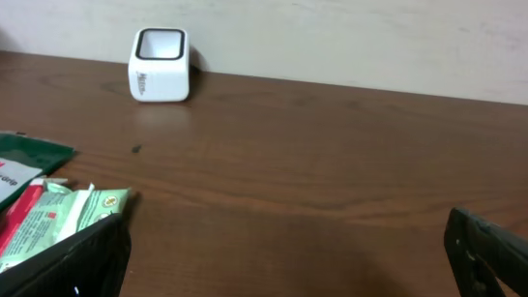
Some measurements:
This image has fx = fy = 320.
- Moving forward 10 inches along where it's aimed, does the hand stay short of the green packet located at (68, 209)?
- No
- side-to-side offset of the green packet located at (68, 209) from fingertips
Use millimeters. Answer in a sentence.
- The left/right displacement of the green packet located at (68, 209) relative to the tool tip is 185 millimeters left.
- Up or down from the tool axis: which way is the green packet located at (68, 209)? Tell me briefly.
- The gripper should go down.
